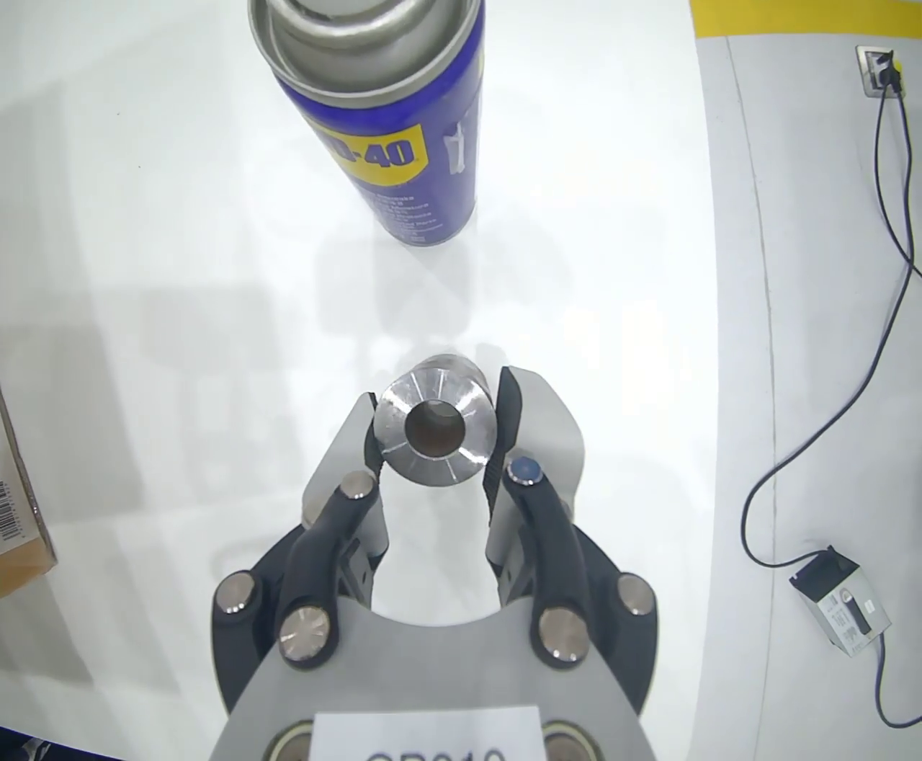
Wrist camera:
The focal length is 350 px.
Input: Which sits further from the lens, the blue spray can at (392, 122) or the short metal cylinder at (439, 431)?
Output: short metal cylinder
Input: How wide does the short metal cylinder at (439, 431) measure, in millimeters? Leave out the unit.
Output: 35
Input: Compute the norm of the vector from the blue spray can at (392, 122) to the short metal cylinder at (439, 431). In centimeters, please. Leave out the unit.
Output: 7.6
